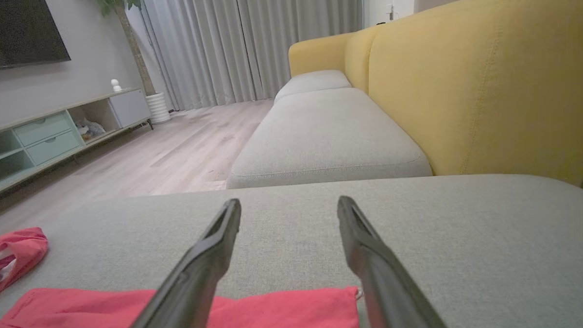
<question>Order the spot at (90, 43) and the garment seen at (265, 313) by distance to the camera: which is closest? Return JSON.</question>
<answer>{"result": "garment seen at (265, 313)"}</answer>
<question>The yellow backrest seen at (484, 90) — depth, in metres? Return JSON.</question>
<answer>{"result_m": 0.483}</answer>
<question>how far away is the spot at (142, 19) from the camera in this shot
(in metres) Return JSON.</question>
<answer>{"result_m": 3.453}</answer>
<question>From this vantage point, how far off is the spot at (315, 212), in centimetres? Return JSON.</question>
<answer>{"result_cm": 37.7}</answer>
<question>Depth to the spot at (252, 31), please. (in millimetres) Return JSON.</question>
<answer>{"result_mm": 3436}</answer>
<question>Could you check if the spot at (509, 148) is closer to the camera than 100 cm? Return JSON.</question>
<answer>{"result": true}</answer>
